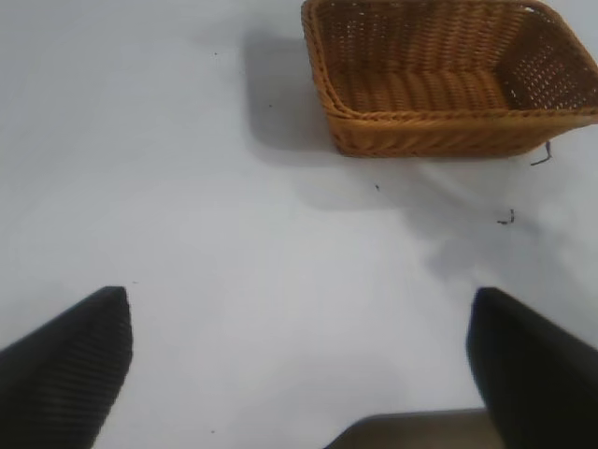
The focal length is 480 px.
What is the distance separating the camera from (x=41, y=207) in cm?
37.7

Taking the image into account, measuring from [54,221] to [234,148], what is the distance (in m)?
0.158

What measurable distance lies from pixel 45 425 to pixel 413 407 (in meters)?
0.282

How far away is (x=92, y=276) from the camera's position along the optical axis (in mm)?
349

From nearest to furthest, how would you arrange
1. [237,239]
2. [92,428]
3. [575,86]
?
1. [92,428]
2. [237,239]
3. [575,86]

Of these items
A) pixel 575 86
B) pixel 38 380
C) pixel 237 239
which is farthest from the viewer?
pixel 575 86

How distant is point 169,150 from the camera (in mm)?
425

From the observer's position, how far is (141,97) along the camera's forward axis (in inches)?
18.00

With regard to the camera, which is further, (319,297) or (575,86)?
(575,86)

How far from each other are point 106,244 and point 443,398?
26.6 cm

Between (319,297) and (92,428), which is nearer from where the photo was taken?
(92,428)

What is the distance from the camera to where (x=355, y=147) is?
42.2 cm

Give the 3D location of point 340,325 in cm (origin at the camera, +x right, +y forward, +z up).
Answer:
(2.6, 34.9, -8.2)

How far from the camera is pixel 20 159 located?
40.0cm

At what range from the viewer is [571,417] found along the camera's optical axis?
0.273 ft

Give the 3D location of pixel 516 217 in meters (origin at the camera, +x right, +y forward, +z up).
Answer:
(0.186, 0.427, -0.005)

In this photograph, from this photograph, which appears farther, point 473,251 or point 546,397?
point 473,251

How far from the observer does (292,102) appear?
18.89 inches

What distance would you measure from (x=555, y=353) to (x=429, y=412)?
0.855 feet

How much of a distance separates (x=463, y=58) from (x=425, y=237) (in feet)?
0.750

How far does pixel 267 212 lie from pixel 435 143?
0.520ft

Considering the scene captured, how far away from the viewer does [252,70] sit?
50.0cm

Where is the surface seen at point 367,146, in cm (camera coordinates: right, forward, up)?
(5.5, 42.0, 5.7)
